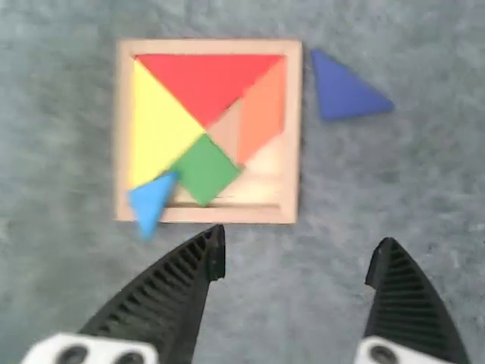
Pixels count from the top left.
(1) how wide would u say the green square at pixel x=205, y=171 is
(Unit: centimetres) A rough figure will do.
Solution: I'd put it at 4 cm.
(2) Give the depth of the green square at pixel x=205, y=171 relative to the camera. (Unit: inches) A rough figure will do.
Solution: Close to 10 in.
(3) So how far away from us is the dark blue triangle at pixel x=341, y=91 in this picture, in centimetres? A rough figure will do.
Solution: Depth: 23 cm.
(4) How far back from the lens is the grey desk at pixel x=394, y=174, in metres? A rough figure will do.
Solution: 0.24 m or so.
